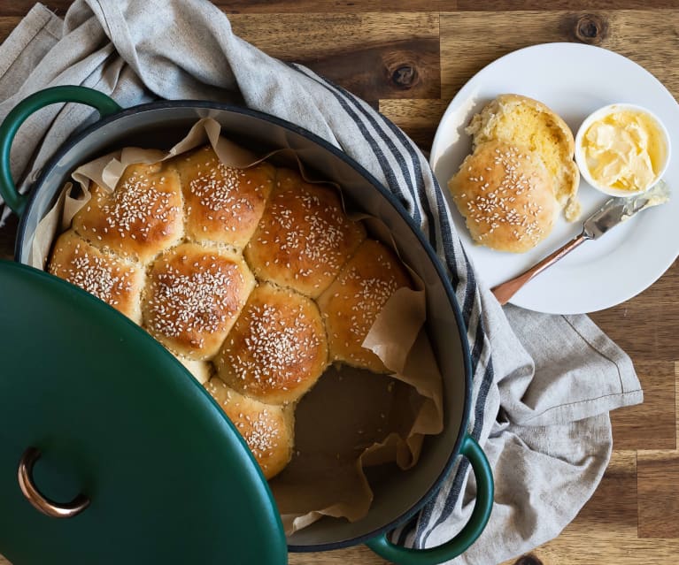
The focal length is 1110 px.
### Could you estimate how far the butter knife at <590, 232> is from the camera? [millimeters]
about 797mm

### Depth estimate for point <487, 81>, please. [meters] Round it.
about 0.78m

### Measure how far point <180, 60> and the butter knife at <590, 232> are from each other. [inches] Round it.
about 12in

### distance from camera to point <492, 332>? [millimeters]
about 751mm

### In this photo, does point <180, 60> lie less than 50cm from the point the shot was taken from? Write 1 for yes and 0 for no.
0

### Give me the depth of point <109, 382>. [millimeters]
about 587mm

